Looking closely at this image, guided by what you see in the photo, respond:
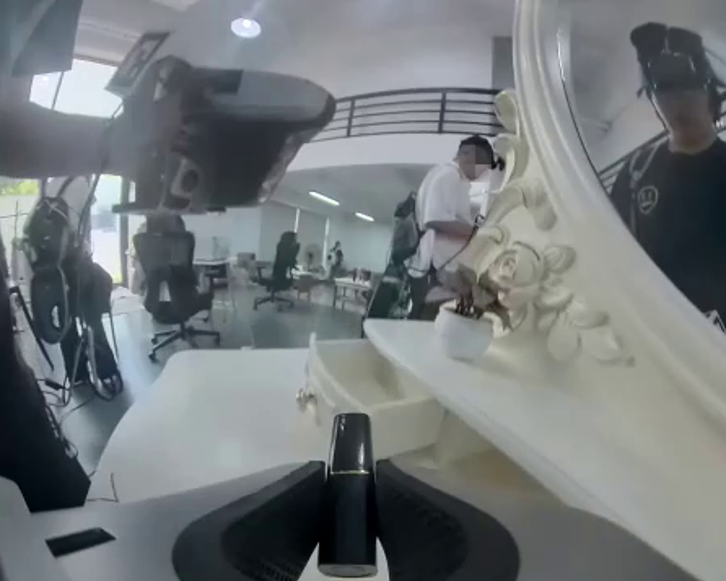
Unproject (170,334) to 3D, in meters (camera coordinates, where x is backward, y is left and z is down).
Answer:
(-1.954, 1.834, 0.348)

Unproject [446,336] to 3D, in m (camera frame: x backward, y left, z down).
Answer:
(-0.232, -0.083, 0.043)

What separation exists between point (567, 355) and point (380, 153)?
371.4 cm

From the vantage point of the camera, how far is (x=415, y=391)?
0.217 metres

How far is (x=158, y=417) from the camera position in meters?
0.197

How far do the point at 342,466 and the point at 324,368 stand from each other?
118 millimetres

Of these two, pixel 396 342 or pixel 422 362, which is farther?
pixel 396 342

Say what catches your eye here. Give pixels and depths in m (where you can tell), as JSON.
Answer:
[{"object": "small open drawer", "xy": [365, 384], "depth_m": 0.296}, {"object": "slim black lipstick", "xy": [347, 484], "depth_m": 0.084}, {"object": "plant", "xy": [461, 327], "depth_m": 0.222}, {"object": "oval mirror", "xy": [687, 168]}]

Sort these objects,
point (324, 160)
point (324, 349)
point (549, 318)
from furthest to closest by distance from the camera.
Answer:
point (324, 160)
point (324, 349)
point (549, 318)

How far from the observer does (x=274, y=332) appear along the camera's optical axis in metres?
2.645

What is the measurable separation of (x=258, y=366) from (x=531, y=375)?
1.204ft

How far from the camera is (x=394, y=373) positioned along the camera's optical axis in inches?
10.68

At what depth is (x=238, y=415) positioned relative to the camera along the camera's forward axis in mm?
230

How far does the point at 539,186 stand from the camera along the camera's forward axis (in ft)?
0.747

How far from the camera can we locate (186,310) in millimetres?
1788

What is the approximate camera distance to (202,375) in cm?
29.8

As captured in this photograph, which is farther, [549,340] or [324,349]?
[324,349]

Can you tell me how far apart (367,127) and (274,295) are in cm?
278.3
